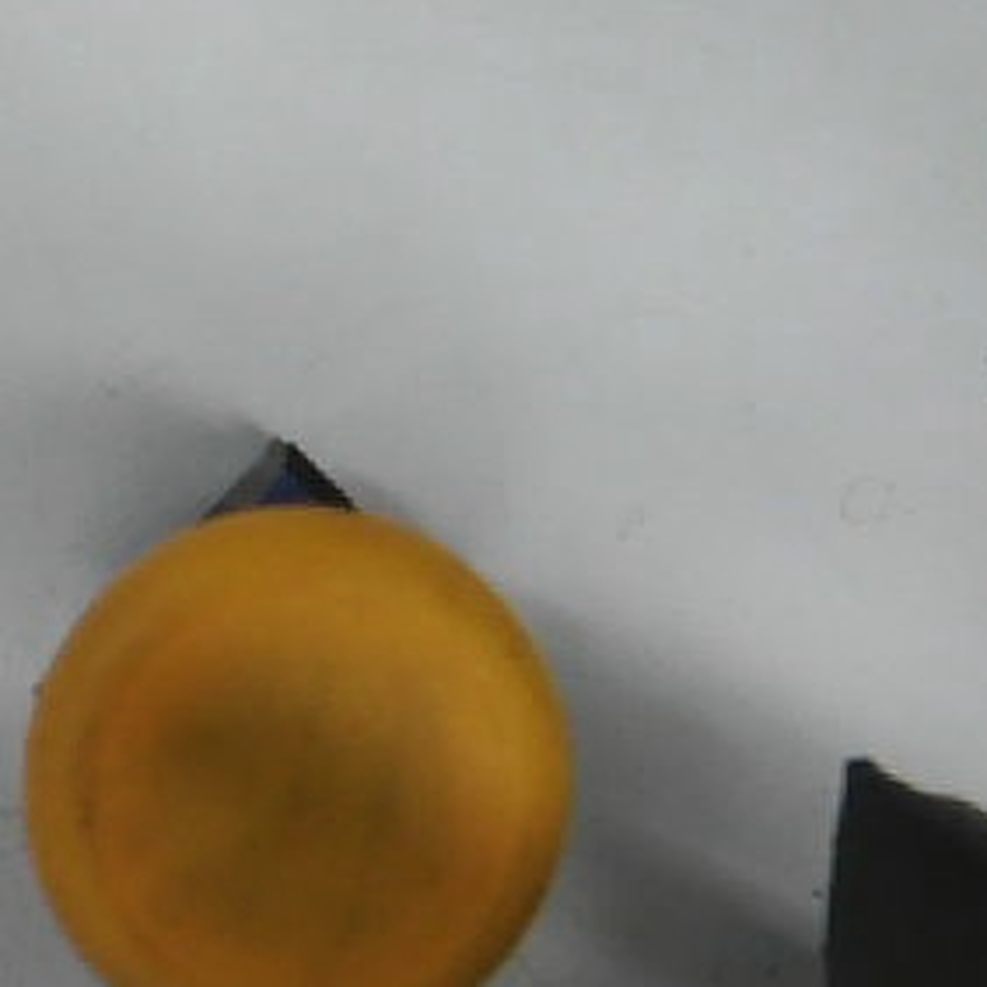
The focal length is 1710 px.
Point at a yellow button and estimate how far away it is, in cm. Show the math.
Location: (302, 757)
Endpoints: (105, 976), (488, 592)
Size in pixels = sqrt((488 - 105)**2 + (976 - 592)**2) = 542 px
Actual size ~ 3.8 cm
Depth = focal length * actual size / size in pixels = 1710 * 3.8 / 542 = 12.0 cm
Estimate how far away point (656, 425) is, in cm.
19.8
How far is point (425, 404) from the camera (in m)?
0.195
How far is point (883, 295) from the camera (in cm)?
20.0
